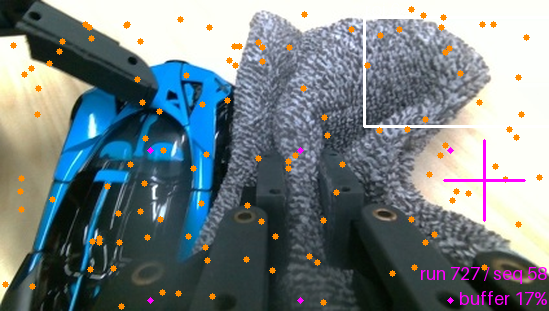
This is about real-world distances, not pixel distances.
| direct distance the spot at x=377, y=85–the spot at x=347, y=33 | 0.02 meters |
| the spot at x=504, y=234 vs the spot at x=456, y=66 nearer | the spot at x=456, y=66 |
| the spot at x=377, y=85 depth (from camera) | 0.08 meters |
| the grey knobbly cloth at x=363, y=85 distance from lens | 0.08 meters |
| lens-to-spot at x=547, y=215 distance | 0.11 meters |
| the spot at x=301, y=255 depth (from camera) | 0.07 meters |
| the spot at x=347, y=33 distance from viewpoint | 0.09 meters |
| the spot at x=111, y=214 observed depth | 0.09 meters |
